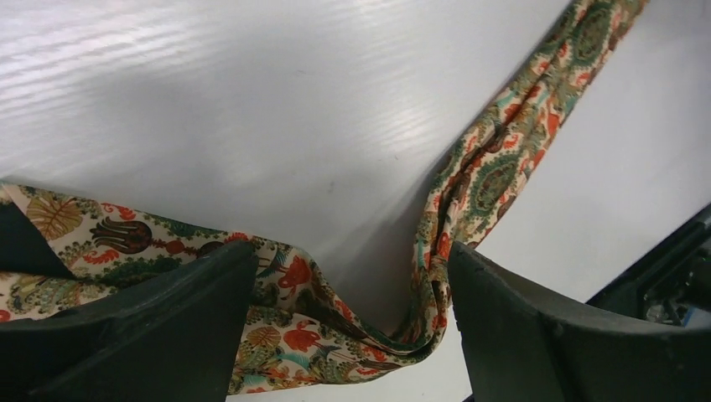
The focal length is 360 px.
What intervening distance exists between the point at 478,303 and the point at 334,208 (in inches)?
3.24

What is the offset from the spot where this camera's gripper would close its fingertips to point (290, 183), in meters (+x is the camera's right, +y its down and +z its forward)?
(-0.025, -0.026, 0.006)

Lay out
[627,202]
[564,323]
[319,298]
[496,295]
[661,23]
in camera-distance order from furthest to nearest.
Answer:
1. [627,202]
2. [661,23]
3. [319,298]
4. [496,295]
5. [564,323]

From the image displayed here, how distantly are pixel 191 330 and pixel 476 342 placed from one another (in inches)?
3.18

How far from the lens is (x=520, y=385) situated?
0.08 meters

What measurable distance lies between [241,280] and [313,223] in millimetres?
45

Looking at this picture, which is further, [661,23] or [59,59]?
[661,23]

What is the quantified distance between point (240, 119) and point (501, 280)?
0.353ft

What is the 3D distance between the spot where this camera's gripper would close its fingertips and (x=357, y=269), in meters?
0.04

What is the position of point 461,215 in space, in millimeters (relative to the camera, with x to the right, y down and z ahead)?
(55, 6, 199)

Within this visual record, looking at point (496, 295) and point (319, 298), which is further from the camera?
point (319, 298)

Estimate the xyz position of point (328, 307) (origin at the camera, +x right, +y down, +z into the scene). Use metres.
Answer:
(-0.014, 0.045, 0.158)

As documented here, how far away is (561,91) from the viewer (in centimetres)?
21.3

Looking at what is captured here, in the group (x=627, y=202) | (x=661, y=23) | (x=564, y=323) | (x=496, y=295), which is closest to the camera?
(x=564, y=323)

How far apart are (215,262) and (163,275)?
0.050ft

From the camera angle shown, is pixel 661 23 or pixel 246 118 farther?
pixel 661 23

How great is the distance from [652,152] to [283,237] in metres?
0.33

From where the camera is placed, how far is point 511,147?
0.20 m

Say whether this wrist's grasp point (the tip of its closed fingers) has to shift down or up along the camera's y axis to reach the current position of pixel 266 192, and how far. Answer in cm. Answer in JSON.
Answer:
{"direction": "up", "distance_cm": 2.2}

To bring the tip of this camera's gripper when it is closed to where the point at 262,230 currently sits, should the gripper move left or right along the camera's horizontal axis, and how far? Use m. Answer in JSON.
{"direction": "left", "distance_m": 0.037}

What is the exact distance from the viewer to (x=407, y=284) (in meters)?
0.20

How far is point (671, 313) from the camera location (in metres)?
0.40

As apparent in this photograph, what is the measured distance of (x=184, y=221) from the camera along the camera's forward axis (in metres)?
0.14

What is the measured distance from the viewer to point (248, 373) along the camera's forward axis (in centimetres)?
15.9

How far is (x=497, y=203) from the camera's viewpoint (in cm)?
21.4

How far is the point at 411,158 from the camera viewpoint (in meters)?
0.18

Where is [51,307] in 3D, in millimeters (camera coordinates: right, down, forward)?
(-101, 34, 118)
